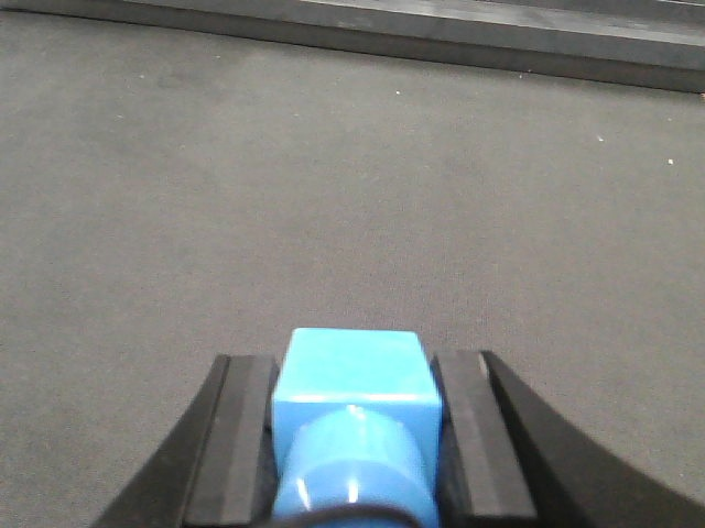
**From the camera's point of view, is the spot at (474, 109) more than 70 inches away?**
No

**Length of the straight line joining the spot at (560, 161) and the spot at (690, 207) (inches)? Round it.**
7

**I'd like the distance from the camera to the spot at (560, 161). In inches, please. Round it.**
30

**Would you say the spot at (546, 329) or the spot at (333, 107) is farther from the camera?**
spot at (333, 107)

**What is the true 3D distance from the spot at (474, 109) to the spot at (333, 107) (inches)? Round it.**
9

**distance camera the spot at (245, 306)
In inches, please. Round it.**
22

